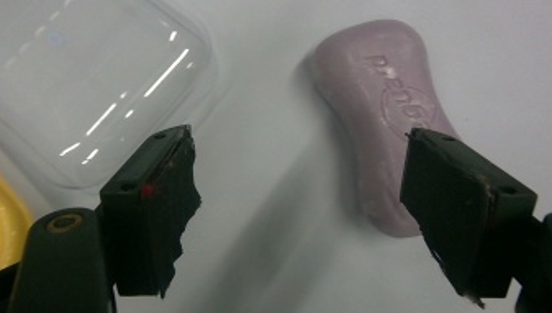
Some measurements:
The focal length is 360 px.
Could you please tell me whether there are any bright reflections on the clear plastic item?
Yes, there are several bright white glints on the clear plastic.
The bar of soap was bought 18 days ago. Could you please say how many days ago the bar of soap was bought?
18 days ago.
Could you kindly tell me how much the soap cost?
I'm sorry, but the photo can't tell me what the soap cost.
Estimate the extra distance from the camera to the spot at (497,97) compared with the purple bar at (387,133). Roughly is fine. Tell me briefly.
by 35 mm
Does the spot at (125,240) fall at a range of less than 130 mm from the camera? Write 1 for yes and 0 for no.
1
how much farther is the spot at (107,22) compared to the spot at (405,82)
Roughly is fine. Tell me briefly.
By about 35 mm.
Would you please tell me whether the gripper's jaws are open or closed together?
The gripper's jaws are open, with a wide gap between them.
